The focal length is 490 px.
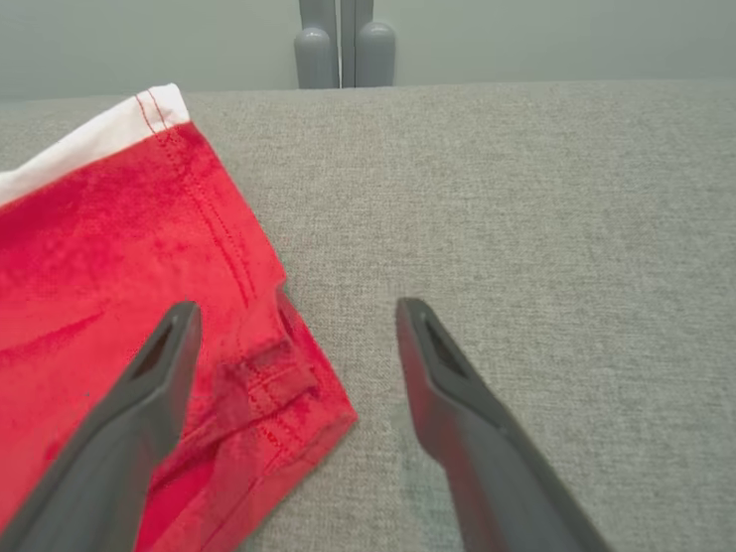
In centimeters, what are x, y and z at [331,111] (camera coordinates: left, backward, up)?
(1.9, -25.9, 8.7)

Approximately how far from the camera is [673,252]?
202 mm

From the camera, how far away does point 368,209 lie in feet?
0.694

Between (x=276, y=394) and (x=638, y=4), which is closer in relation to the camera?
(x=276, y=394)

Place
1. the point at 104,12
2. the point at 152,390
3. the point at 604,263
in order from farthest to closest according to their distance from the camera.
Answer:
the point at 104,12, the point at 604,263, the point at 152,390

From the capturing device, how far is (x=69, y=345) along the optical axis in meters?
0.154

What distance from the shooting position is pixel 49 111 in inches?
10.42

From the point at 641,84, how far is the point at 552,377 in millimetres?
180

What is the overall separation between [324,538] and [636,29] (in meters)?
0.568

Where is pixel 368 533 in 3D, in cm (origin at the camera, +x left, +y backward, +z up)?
(0.0, -14.1, -7.3)

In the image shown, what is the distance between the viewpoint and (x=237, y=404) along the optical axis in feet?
0.466

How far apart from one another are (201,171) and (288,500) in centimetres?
12.9

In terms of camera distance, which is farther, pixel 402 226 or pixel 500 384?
pixel 402 226

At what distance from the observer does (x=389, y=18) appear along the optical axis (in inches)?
20.09

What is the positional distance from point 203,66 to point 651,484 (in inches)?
21.73

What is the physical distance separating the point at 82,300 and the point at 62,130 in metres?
0.140

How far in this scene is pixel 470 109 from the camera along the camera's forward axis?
0.258m

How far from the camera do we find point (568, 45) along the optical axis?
1.765ft

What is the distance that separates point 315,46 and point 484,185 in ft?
1.245

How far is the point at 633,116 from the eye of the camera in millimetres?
253

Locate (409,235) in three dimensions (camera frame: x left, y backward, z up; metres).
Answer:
(-0.016, -0.202, 0.016)

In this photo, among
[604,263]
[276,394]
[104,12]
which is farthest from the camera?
[104,12]
